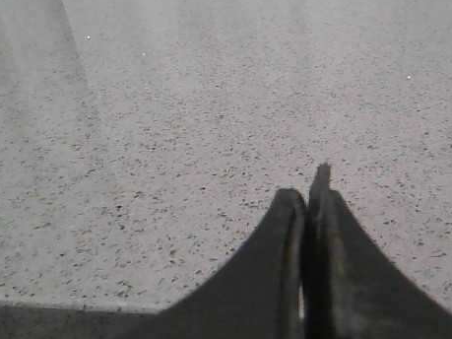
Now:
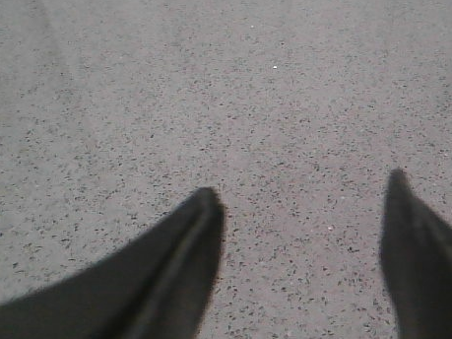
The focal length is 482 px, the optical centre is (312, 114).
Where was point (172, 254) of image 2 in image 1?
on the gripper
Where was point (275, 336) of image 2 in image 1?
hidden
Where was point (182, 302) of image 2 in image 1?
on the gripper
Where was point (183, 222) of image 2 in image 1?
on the gripper
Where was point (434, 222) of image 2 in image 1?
on the gripper
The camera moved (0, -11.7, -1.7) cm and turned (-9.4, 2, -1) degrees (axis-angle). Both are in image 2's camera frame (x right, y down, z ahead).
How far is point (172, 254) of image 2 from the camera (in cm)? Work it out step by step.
In image 1: it moves with the camera, so can't triangulate
Depth ≈ 8.8 cm
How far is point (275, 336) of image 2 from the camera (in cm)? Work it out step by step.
In image 1: hidden, so can't triangulate
Depth ≈ 26.7 cm
